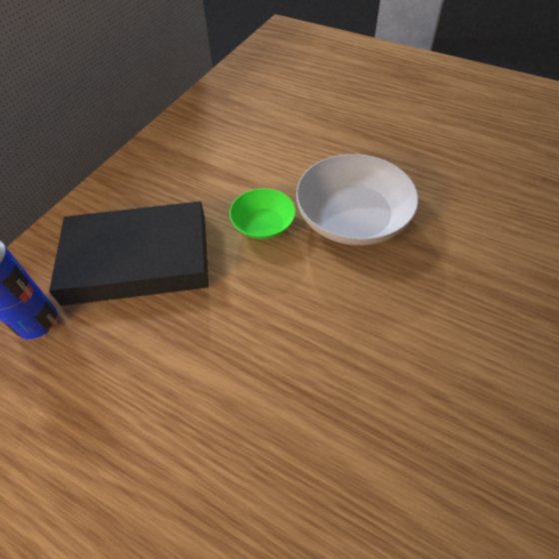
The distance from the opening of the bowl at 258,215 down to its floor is 2.4 cm.
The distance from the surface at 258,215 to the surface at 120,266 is 20.3 cm.
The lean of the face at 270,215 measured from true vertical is 89°.
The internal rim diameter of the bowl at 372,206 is 16.3 cm.
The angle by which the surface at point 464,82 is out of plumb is 90°.
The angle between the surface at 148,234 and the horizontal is 0°.
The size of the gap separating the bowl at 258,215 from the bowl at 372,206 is 0.5 cm.
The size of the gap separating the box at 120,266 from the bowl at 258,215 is 3.7 cm.
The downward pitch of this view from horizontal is 55°.
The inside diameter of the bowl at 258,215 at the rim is 8.8 cm.
